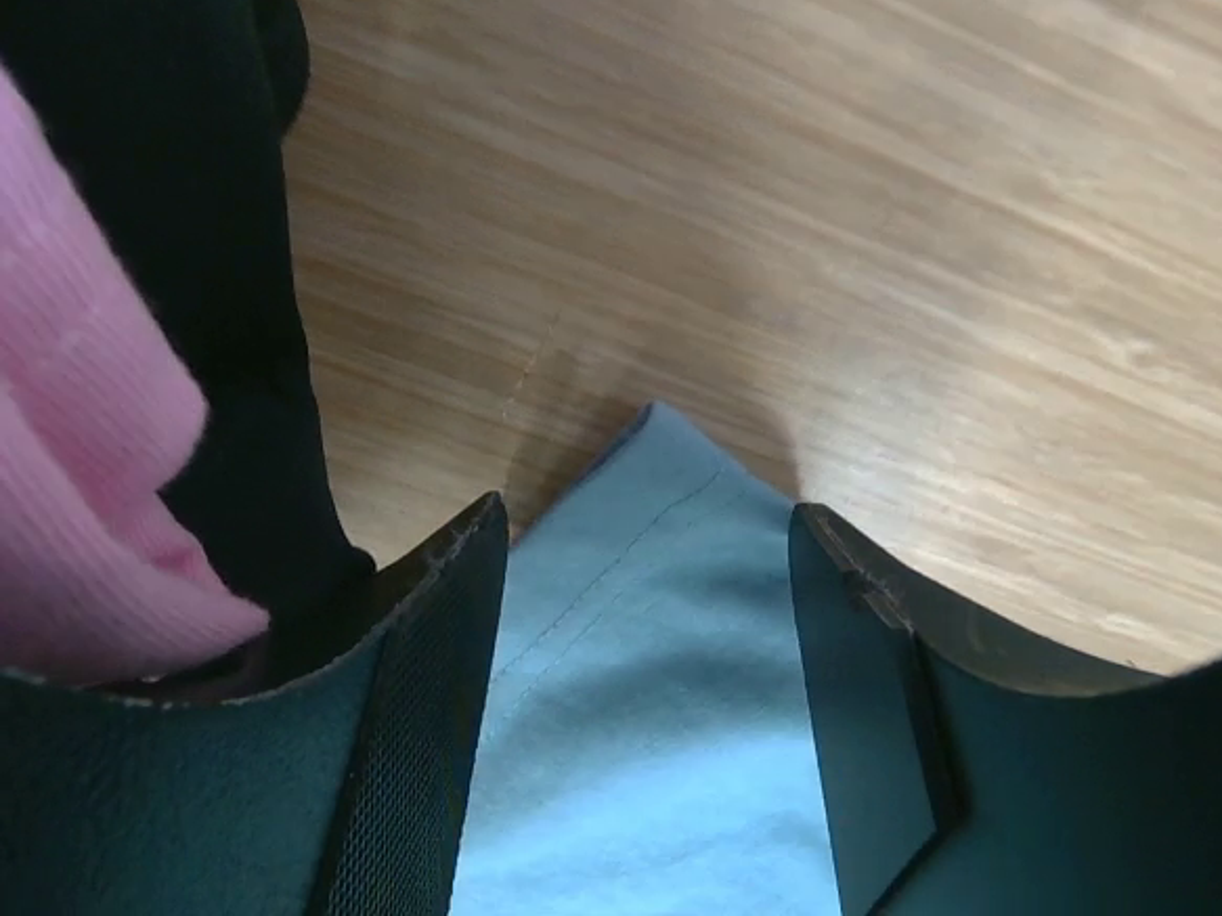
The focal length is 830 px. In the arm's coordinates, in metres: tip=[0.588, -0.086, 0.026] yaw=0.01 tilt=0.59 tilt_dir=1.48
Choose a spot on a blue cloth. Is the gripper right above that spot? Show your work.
Blue cloth: at (644, 784)
Where the gripper would land: (652, 505)
Offset right in the picture ≈ -0.001 m
Offset up in the picture ≈ -0.066 m
Picture right, in the arm's axes = (cos(yaw), sin(yaw)) = (cos(0.01), sin(0.01)) = (1.000, 0.010)
Picture up, in the arm's axes = (-sin(yaw), cos(yaw)) = (-0.010, 1.000)
Move = offset right × picture right + offset up × picture up = -0.001 × (1.000, 0.010) + (-0.066) × (-0.010, 1.000) = (0.000, -0.066) m
New position = tip + move = (0.588, -0.086) + (0.000, -0.066) = (0.588, -0.152) m
Length of the move = √(0.000² + (-0.066)²) = 0.066 m
Lined up (within 0.02 m)? 0.066 ≥ 0.02, so no
